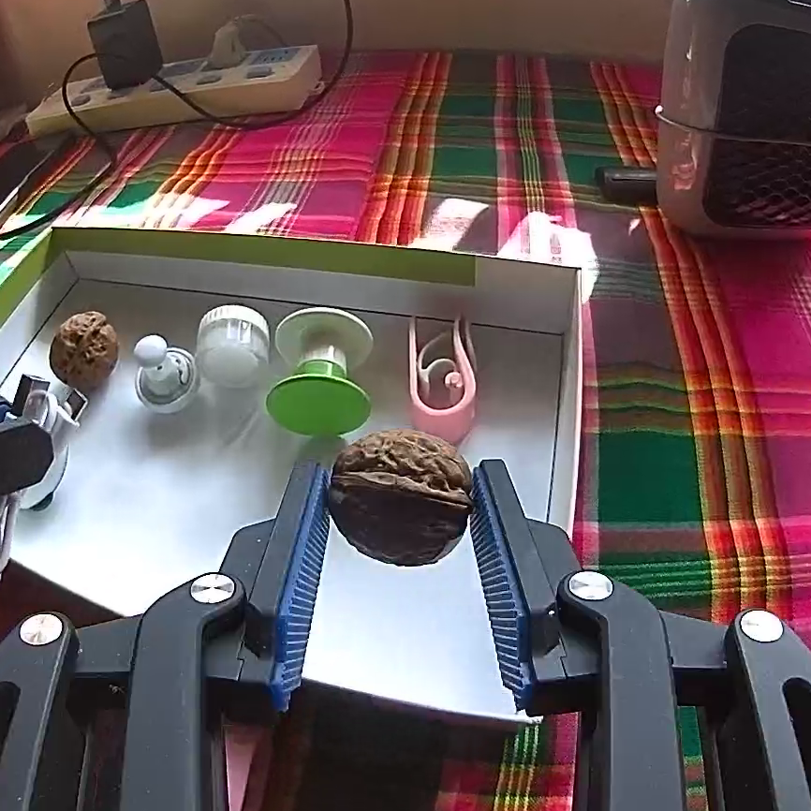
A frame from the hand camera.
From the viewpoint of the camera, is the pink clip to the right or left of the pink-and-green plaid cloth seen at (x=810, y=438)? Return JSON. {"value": "left"}
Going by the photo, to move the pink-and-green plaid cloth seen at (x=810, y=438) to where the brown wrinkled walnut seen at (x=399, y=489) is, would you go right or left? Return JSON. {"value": "left"}
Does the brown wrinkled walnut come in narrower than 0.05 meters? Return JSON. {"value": true}
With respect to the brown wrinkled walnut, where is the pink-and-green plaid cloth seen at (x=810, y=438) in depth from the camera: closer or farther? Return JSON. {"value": "farther"}
